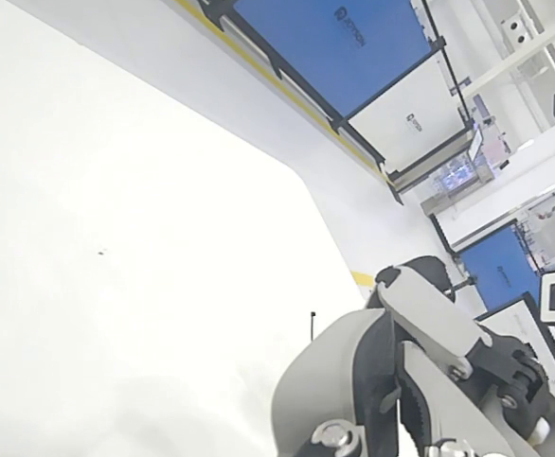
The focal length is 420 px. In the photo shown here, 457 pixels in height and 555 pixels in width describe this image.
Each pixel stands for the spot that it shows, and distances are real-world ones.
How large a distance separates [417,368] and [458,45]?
437.9 centimetres

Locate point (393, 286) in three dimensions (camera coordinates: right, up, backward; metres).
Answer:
(0.049, -0.025, -0.171)

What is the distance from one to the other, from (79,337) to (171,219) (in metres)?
0.15

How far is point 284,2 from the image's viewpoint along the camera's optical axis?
6.092 ft

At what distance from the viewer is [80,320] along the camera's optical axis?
28.6cm

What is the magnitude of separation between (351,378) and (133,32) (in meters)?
1.49

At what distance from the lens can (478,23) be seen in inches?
150.16

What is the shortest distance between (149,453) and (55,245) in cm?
14.0

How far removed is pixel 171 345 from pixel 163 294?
0.04 metres

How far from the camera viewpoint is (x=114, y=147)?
15.89 inches

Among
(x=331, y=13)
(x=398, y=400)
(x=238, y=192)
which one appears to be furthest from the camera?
(x=331, y=13)

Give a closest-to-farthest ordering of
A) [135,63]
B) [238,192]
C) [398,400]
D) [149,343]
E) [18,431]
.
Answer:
[398,400], [18,431], [149,343], [238,192], [135,63]

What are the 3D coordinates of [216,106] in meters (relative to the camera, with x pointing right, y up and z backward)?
(-0.166, 0.368, -1.594)

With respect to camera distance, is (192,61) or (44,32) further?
(192,61)

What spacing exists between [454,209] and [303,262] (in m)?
3.13

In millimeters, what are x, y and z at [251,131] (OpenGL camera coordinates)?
(-63, 318, -1697)

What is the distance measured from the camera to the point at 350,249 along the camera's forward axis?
75.80 inches

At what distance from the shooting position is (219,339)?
36.9cm

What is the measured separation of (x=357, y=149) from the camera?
269.4 cm

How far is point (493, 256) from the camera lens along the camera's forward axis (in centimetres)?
332.9

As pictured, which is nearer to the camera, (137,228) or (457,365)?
(457,365)

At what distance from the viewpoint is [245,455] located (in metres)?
0.31

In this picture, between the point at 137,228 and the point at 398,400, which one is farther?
the point at 137,228
